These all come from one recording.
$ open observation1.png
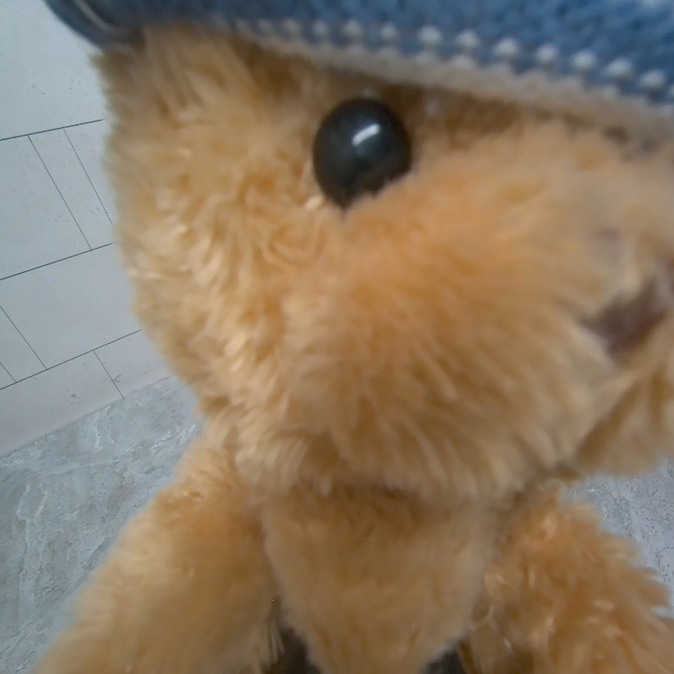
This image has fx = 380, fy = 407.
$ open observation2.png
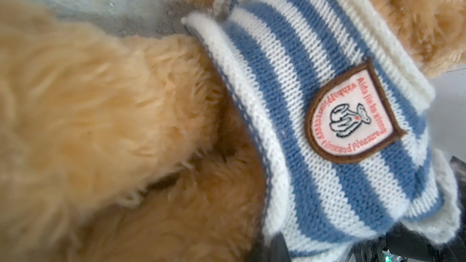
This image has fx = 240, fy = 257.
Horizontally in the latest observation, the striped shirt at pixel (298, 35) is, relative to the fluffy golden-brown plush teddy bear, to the right.
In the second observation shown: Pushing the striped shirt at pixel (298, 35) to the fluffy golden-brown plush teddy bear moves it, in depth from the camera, closer
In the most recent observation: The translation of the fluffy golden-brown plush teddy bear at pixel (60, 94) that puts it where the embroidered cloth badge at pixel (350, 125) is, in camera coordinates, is 80 mm right, 10 mm down and 35 mm forward.
